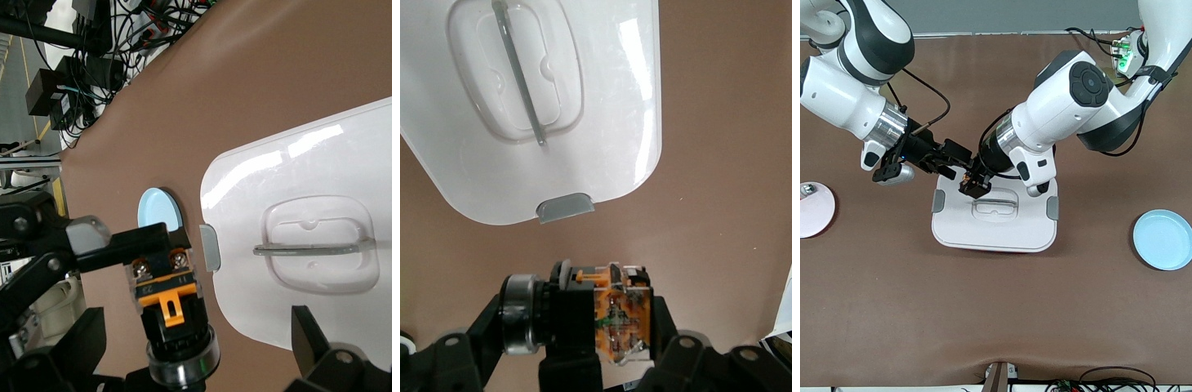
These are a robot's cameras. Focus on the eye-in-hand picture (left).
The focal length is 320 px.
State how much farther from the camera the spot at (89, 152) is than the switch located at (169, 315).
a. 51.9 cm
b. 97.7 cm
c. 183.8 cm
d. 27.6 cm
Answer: b
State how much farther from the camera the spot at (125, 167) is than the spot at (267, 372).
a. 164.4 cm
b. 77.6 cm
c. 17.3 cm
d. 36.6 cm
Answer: d
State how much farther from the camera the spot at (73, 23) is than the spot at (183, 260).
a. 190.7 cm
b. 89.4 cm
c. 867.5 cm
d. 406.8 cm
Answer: b
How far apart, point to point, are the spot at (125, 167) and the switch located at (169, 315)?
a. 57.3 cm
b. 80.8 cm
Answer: b
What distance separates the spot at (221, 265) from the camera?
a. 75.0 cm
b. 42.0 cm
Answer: b
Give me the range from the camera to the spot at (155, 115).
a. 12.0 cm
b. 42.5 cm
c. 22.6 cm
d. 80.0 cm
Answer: d
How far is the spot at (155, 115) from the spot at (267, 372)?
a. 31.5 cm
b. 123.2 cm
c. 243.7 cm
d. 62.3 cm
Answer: d
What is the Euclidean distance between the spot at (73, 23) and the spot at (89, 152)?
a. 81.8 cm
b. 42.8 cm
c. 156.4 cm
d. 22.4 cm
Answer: b
